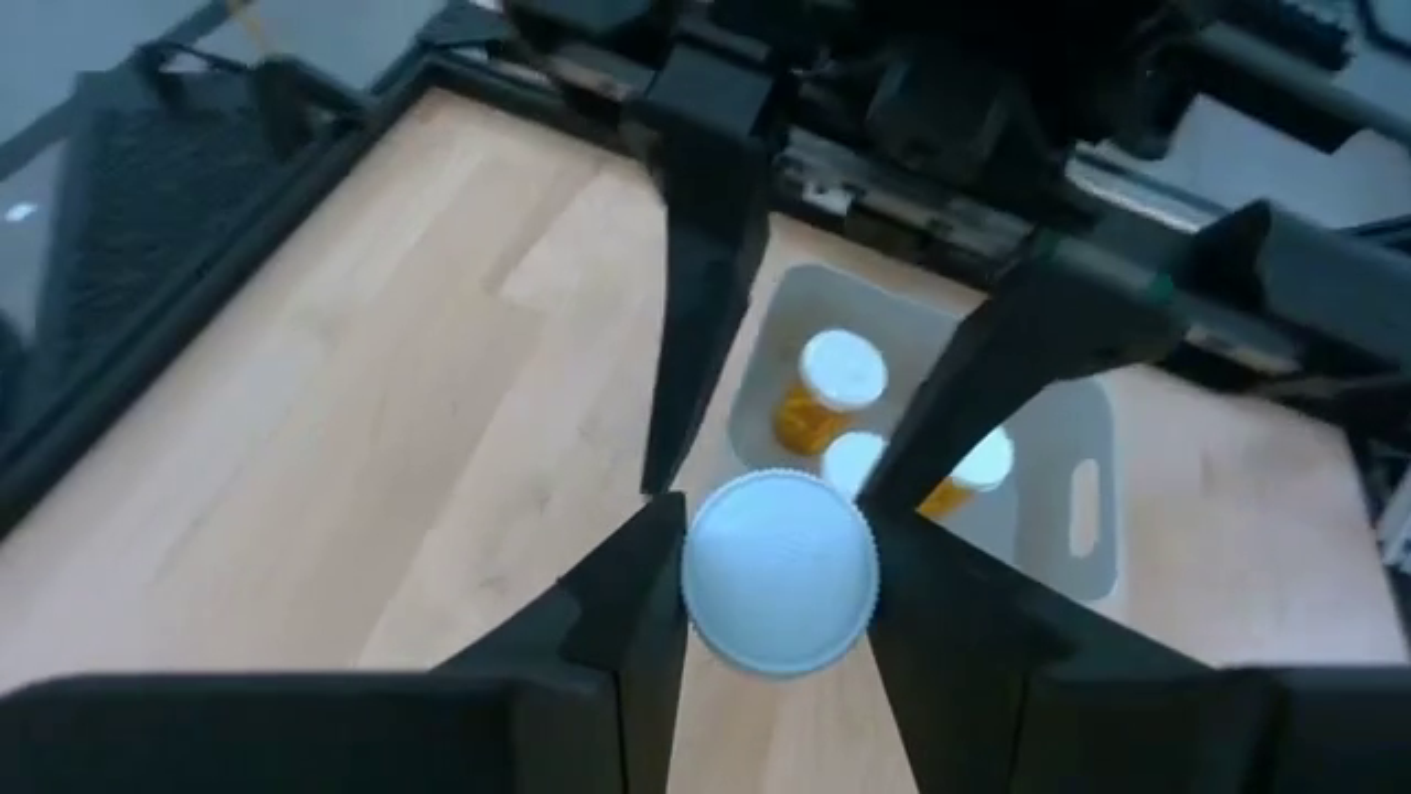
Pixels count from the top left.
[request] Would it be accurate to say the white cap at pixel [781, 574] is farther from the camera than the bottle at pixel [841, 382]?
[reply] No.
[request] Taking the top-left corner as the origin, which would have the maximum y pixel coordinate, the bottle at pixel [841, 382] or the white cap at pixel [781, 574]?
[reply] The white cap.
